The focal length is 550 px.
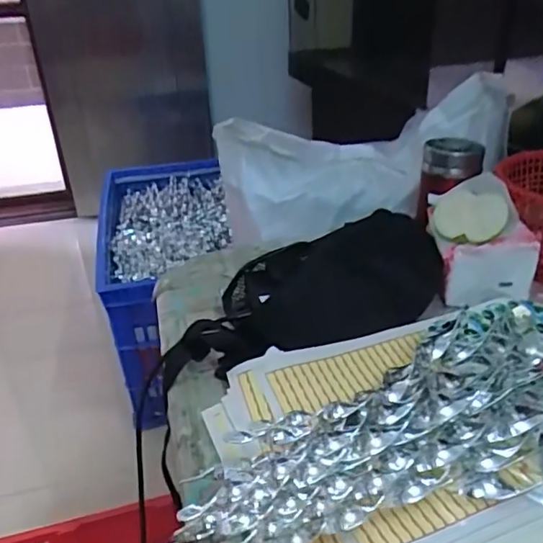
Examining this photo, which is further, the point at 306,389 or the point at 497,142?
the point at 497,142

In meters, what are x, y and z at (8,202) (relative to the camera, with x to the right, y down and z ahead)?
(-1.282, -0.335, 2.659)

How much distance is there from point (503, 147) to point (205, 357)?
0.58 meters

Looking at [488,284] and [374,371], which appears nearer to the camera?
[374,371]

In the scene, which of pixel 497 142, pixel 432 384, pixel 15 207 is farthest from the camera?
pixel 15 207

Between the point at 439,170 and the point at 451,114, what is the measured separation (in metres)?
0.18

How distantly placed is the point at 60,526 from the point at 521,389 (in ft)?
2.65

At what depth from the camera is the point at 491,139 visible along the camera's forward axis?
842 millimetres

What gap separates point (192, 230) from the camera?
4.838 feet

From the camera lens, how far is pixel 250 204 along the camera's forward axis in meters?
0.80

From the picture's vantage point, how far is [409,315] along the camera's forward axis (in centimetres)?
57.7

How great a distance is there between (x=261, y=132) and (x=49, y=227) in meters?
2.10

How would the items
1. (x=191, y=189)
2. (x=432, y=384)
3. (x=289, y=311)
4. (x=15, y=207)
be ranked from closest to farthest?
(x=432, y=384) → (x=289, y=311) → (x=191, y=189) → (x=15, y=207)

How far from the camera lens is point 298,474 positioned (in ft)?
1.20

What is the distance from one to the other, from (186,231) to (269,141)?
0.73 m

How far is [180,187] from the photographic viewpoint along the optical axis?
1777 millimetres

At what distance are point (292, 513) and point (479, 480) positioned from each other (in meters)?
0.13

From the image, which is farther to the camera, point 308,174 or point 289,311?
point 308,174

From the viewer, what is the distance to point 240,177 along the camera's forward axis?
87.7 cm

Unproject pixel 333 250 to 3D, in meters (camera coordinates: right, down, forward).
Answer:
(0.068, -0.024, 0.605)

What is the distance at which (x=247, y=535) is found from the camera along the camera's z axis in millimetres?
334

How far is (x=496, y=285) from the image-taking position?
607mm

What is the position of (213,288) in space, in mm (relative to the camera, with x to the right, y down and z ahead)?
(-73, 21, 684)
